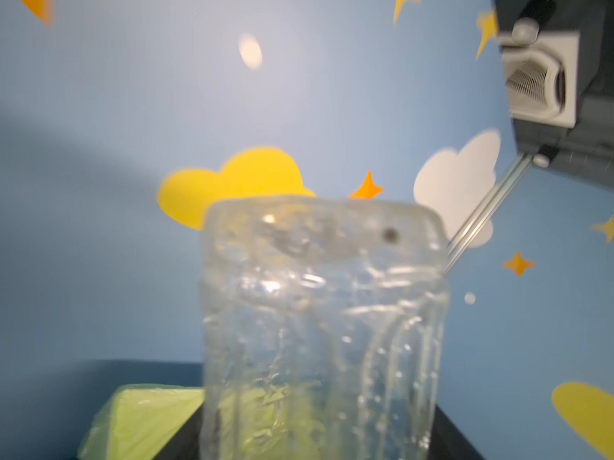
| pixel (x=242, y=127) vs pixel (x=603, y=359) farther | pixel (x=603, y=359) |
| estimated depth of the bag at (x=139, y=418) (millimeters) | 275 |
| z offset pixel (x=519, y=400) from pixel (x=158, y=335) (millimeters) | 168 |
